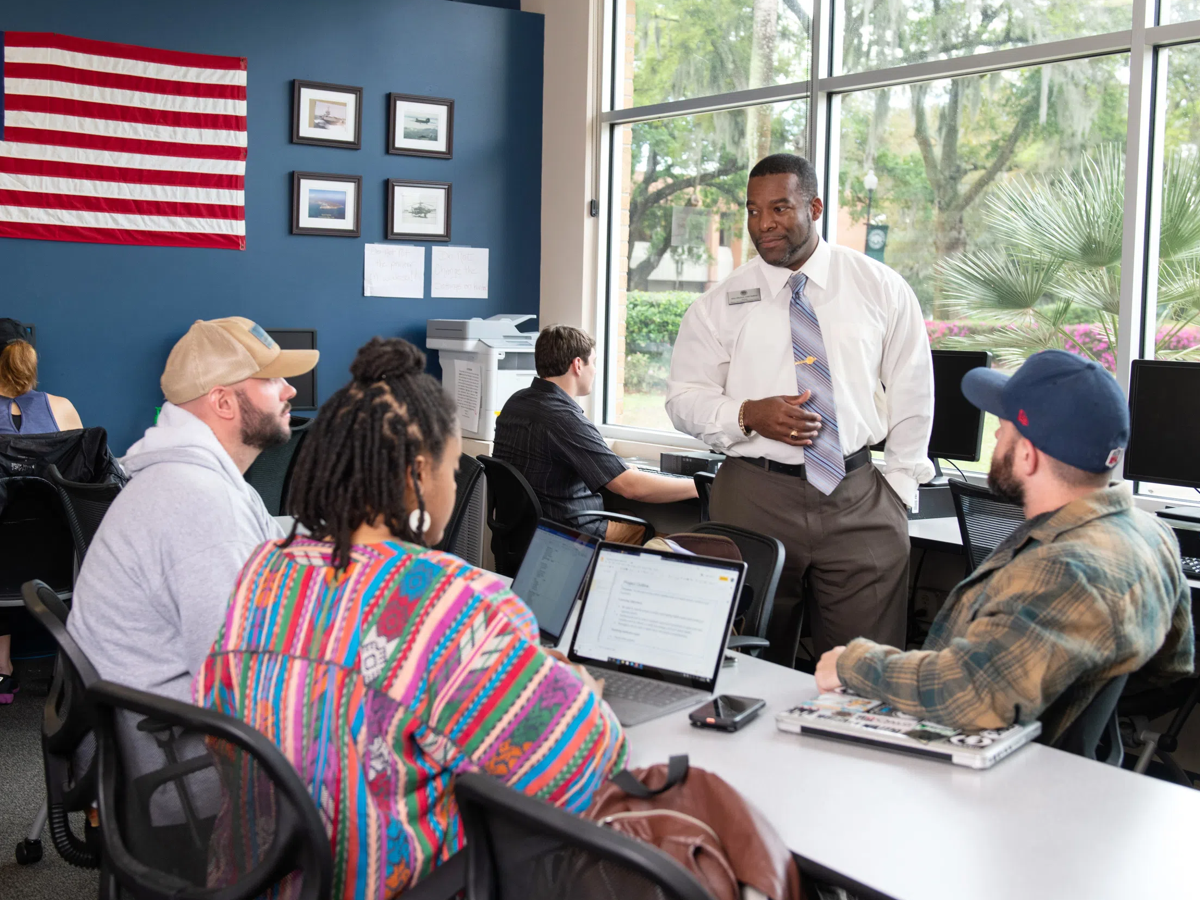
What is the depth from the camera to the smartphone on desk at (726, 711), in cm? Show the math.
Opposite edges: (688, 717), (765, 704)
Physical size across the view ~ 12.5 cm
Size in the image = sqrt((765 - 688)**2 + (717 - 704)**2) = 78 px
Focal length ~ 1220 px
Depth = focal length * physical size / size in the image = 1220 * 12.5 / 78 = 195.5 cm
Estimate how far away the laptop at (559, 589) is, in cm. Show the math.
Opposite edges: (592, 536), (545, 645)
Physical size across the view ~ 23.0 cm
Size in the image = sqrt((592 - 545)**2 + (645 - 536)**2) = 119 px
Depth = focal length * physical size / size in the image = 1220 * 23.0 / 119 = 235.8 cm
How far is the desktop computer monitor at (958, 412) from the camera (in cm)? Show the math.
Opposite edges: (962, 350), (958, 460)
Physical size across the view ~ 36.6 cm
Size in the image = sqrt((962 - 958)**2 + (460 - 350)**2) = 110 px
Depth = focal length * physical size / size in the image = 1220 * 36.6 / 110 = 405.9 cm
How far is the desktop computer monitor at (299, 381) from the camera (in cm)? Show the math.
Opposite edges: (292, 329), (293, 411)
Physical size across the view ~ 37.7 cm
Size in the image = sqrt((293 - 292)**2 + (411 - 329)**2) = 82 px
Depth = focal length * physical size / size in the image = 1220 * 37.7 / 82 = 560.9 cm
